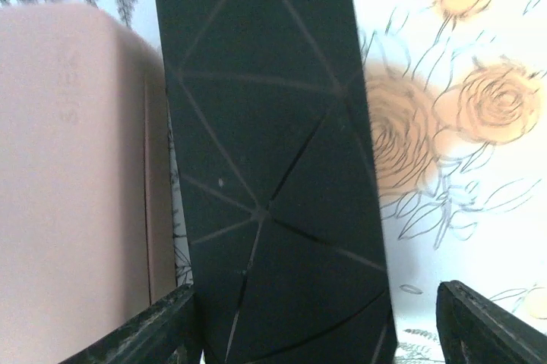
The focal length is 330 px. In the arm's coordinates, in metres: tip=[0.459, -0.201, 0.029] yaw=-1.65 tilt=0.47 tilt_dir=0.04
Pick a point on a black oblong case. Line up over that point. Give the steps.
Black oblong case: pixel (267, 98)
Where the gripper would land: (320, 299)
Error right in the picture ≈ -0.011 m
Error up in the picture ≈ 0.054 m
Picture right, in the arm's axes = (cos(yaw), sin(yaw)) = (cos(-1.65), sin(-1.65)) = (-0.079, -0.997)
Picture up, in the arm's axes = (-sin(yaw), cos(yaw)) = (0.997, -0.079)
Move = error right * picture right + error up * picture up = -0.011 * (-0.079, -0.997) + 0.054 * (0.997, -0.079) = (0.055, 0.007) m
Target = tip + move = (0.459, -0.201) + (0.055, 0.007) = (0.514, -0.194) m
Length of the move = sqrt(0.055^2 + 0.007^2) = 0.055 m
Lined up to begin with (within 0.02 m)? 0.055 >= 0.02, so no
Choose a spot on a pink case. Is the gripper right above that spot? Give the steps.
Pink case: pixel (83, 249)
Where the gripper would land: (320, 299)
Error right in the picture ≈ -0.063 m
Error up in the picture ≈ 0.016 m
Picture right, in the arm's axes = (cos(yaw), sin(yaw)) = (cos(-1.65), sin(-1.65)) = (-0.079, -0.997)
Picture up, in the arm's axes = (-sin(yaw), cos(yaw)) = (0.997, -0.079)
Move = error right * picture right + error up * picture up = -0.063 * (-0.079, -0.997) + 0.016 * (0.997, -0.079) = (0.021, 0.062) m
Target = tip + move = (0.459, -0.201) + (0.021, 0.062) = (0.480, -0.139) m
Length of the move = sqrt(0.021^2 + 0.062^2) = 0.065 m
Lined up (within 0.02 m)? 0.065 >= 0.02, so no
